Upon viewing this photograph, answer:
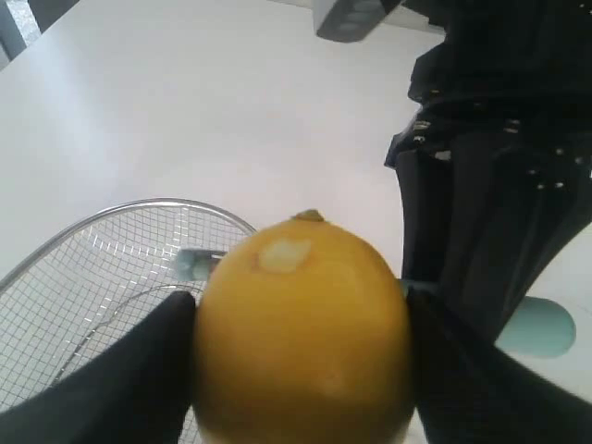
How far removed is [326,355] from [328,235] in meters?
0.030

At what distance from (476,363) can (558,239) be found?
65mm

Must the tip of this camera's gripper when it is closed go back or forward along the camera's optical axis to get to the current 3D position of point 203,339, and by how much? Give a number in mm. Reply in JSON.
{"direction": "back", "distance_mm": 22}

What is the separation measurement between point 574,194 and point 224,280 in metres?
0.097

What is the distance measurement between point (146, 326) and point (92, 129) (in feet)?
1.497

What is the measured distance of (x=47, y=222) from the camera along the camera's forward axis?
0.417 meters

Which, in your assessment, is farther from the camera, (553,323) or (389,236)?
(389,236)

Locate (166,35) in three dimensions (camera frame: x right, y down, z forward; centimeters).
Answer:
(-17.3, -22.5, 62.2)

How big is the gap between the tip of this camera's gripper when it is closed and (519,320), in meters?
0.077

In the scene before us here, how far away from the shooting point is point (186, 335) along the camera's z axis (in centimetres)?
10.3

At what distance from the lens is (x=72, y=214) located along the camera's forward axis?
16.68 inches

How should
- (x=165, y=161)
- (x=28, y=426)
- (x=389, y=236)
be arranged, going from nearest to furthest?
1. (x=28, y=426)
2. (x=389, y=236)
3. (x=165, y=161)

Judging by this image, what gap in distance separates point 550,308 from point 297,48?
0.524 meters

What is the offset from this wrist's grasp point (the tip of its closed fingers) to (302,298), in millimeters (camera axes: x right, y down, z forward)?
(0, -12, -26)

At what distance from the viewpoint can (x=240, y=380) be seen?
89 millimetres

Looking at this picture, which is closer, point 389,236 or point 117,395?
point 117,395

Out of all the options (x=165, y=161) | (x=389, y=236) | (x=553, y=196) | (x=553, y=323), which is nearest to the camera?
(x=553, y=196)

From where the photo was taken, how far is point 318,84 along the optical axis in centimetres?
56.1

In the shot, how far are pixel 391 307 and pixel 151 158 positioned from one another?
0.416m

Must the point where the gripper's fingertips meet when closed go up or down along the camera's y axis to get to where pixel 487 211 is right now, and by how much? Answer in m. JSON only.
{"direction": "up", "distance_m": 0.029}

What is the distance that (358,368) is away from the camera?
3.55 inches

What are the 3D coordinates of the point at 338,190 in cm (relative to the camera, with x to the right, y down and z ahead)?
(4.4, -1.1, 45.2)

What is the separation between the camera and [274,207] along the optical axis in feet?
1.434

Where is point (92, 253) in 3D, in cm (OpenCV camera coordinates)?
(-15.4, 4.0, 35.0)

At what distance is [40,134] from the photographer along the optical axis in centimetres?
49.0

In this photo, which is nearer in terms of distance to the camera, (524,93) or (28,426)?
(28,426)

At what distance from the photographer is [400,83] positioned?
1.844ft
